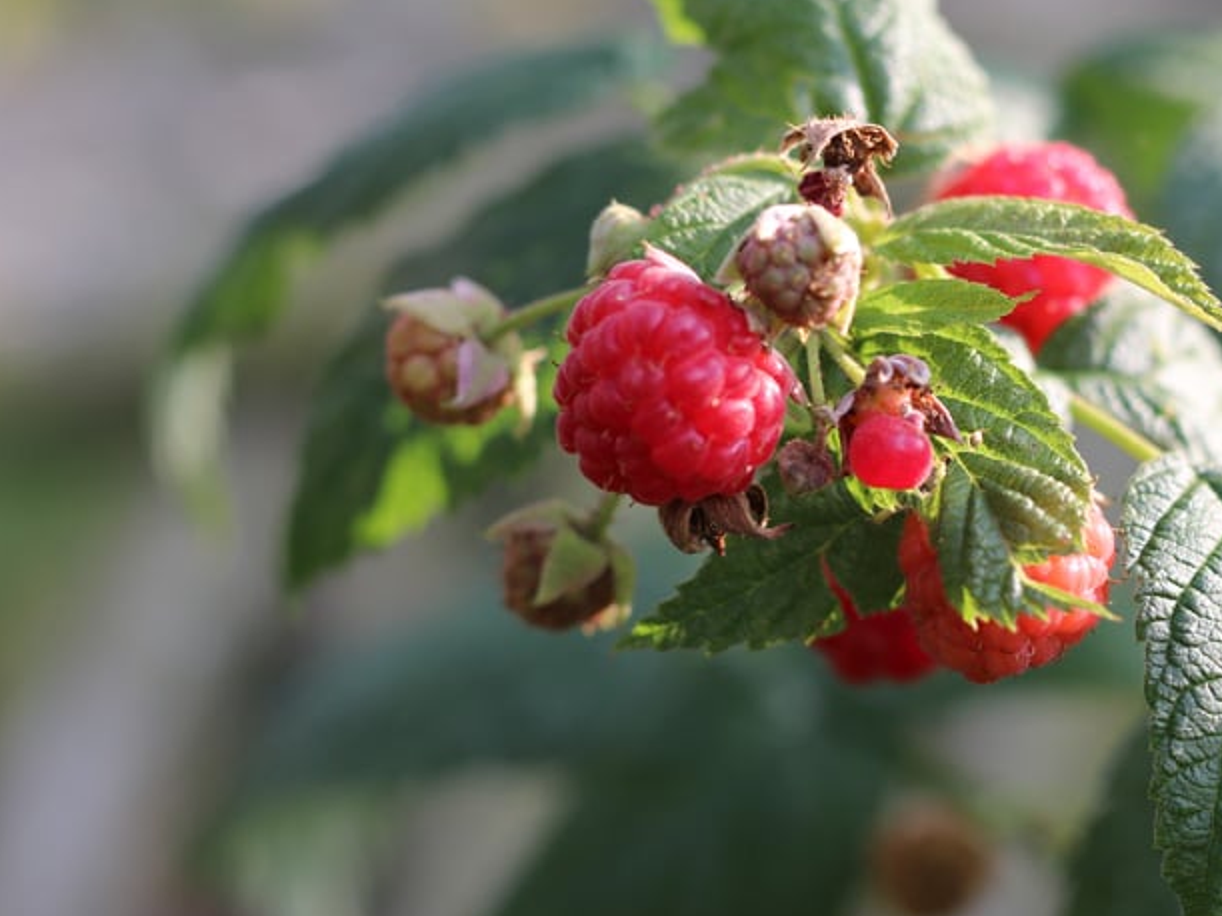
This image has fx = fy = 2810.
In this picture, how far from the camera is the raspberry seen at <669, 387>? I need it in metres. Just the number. 0.207
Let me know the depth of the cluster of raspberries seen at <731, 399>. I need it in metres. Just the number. 0.212
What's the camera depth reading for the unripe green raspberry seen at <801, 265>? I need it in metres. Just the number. 0.212
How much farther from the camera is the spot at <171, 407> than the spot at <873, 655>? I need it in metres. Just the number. 0.063
